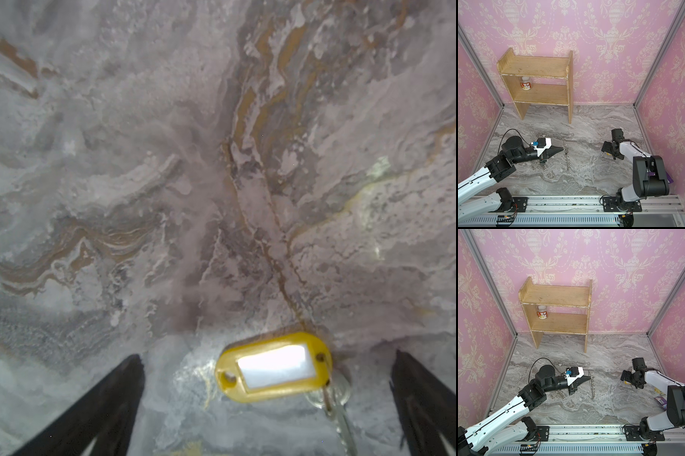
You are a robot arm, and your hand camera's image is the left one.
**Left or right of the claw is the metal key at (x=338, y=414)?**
Right, as far as I can tell.

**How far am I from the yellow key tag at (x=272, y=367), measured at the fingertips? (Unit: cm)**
It's 1 cm.

